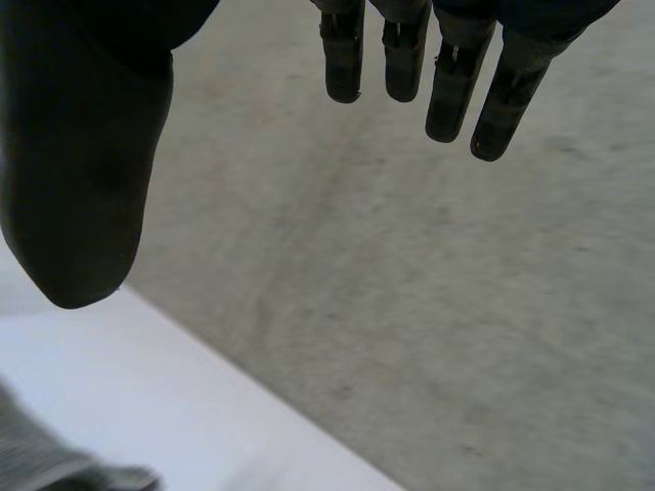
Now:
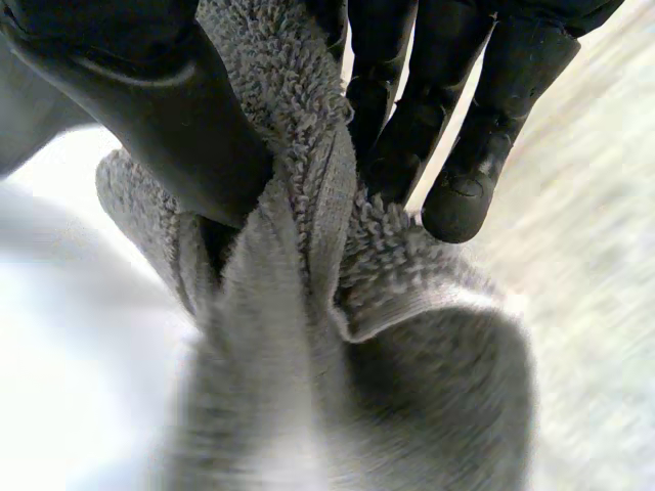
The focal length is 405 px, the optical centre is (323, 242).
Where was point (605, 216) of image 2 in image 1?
[429, 183]
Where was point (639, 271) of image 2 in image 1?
[464, 221]
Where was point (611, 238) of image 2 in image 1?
[438, 200]
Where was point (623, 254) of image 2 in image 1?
[450, 210]
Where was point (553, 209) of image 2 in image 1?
[390, 187]
